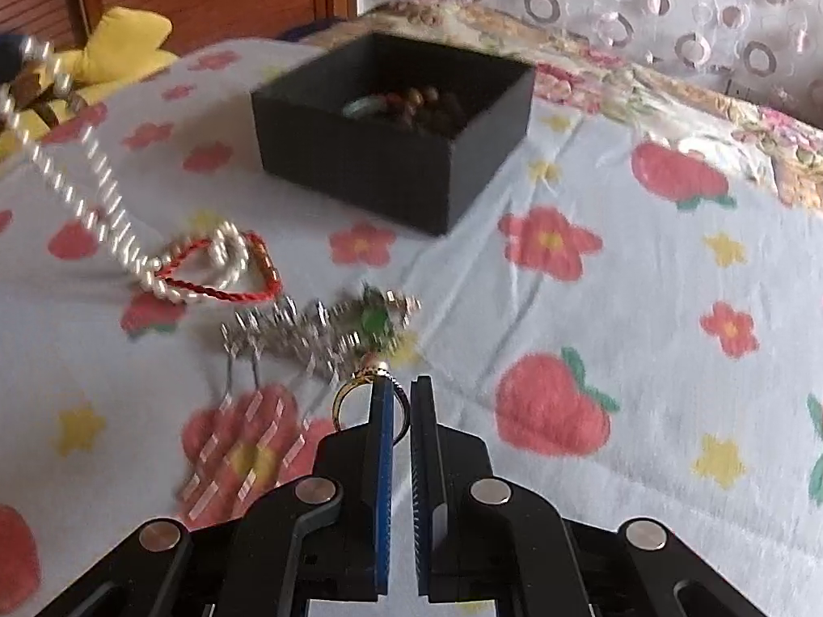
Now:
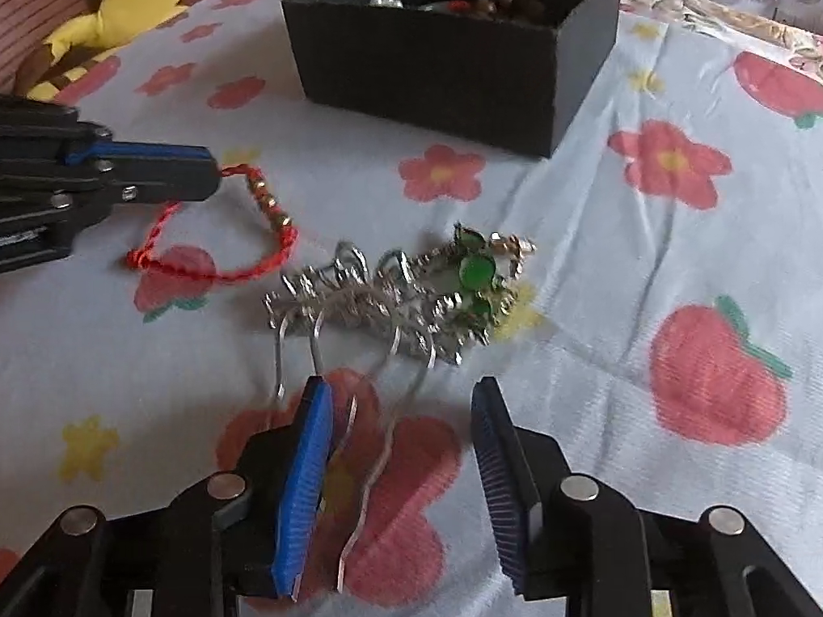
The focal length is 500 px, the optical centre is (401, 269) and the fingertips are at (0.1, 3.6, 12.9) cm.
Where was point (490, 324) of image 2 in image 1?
[381, 358]
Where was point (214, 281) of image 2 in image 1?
[184, 313]
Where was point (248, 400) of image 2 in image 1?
[206, 402]
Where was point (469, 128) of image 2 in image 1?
[388, 209]
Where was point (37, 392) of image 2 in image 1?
[38, 386]
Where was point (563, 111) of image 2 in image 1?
[458, 201]
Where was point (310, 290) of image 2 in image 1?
[255, 325]
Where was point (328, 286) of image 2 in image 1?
[268, 324]
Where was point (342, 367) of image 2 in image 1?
[274, 382]
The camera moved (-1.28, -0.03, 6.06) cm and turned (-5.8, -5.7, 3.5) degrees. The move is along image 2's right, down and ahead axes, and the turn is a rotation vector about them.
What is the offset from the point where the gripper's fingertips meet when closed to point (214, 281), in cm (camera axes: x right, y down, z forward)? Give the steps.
In image 1: (184, 313)
Lens distortion: too large to triangulate
Estimated depth ~ 17.2 cm
Right of the camera ~ -6.8 cm
Down from the camera ~ 0.4 cm
From the fingertips = (right, down, depth) - fingertips = (-6.8, 0.4, 17.2) - (0.1, 3.6, 12.9) = (-6.9, -3.2, 4.3) cm
Between the fingers? no
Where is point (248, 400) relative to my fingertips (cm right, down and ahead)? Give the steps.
In image 1: (206, 402)
Lens distortion: too large to triangulate
Estimated depth ~ 14.0 cm
Right of the camera ~ -4.5 cm
Down from the camera ~ 3.9 cm
From the fingertips = (right, down, depth) - fingertips = (-4.5, 3.9, 14.0) - (0.1, 3.6, 12.9) = (-4.6, 0.3, 1.1) cm
Between the fingers? maybe
